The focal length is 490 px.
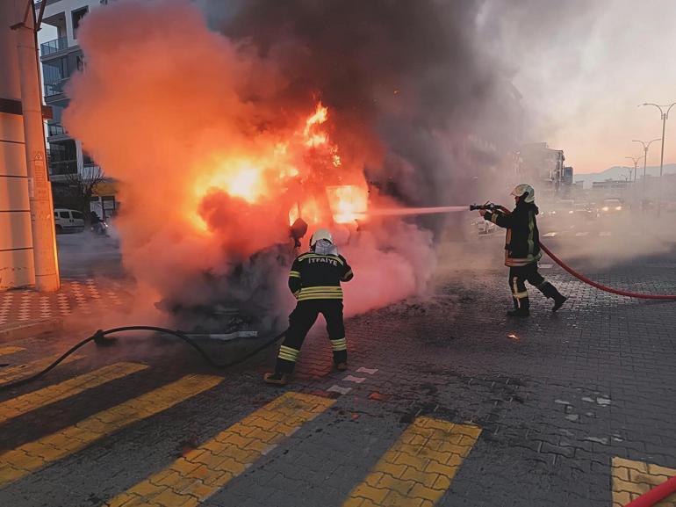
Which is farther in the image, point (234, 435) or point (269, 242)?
point (269, 242)

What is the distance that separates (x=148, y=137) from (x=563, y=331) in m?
5.88

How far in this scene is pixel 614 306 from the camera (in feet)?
23.9

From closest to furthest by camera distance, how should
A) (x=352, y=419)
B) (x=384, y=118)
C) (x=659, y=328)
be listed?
(x=352, y=419) → (x=659, y=328) → (x=384, y=118)

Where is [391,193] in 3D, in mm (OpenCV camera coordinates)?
(1099, -1215, 9922)

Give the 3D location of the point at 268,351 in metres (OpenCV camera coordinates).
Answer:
(-0.79, 1.10, 5.49)

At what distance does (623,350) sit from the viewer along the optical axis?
518 centimetres

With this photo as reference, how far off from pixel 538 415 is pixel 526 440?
1.50ft

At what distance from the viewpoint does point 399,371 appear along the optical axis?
4.67 m

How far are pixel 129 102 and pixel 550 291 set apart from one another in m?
6.33

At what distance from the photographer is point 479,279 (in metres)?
10.1

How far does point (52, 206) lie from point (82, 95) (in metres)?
3.65

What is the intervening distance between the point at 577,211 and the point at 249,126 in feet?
126

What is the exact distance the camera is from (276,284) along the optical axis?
636 centimetres

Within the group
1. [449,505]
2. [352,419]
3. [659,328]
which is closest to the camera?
[449,505]

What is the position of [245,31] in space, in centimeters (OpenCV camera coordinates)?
(-122, -292, 642)

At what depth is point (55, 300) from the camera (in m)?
8.48

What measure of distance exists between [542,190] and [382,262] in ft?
116

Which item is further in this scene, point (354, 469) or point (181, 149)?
point (181, 149)

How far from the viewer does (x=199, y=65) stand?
618 cm

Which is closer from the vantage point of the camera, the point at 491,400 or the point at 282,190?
the point at 491,400

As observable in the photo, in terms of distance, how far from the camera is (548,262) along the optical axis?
12.5 metres

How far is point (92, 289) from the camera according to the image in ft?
31.8
